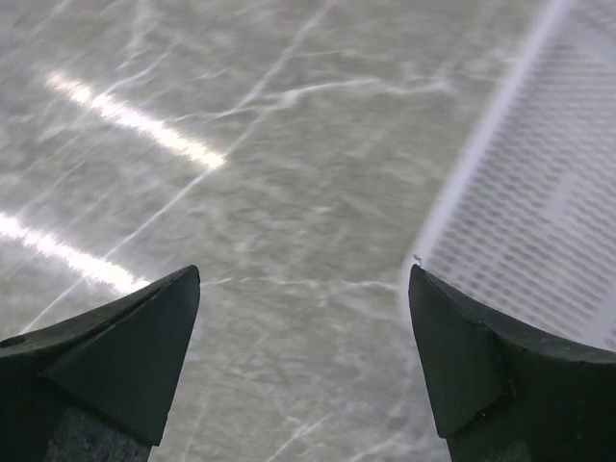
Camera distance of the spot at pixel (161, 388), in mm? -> around 114 mm
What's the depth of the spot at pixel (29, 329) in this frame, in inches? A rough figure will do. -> around 13 in
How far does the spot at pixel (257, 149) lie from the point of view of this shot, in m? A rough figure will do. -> around 0.33 m
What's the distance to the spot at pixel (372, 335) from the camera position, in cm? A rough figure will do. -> around 34 cm
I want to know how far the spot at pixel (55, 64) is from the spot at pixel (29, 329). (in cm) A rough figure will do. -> around 23 cm
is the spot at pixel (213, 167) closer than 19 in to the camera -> yes
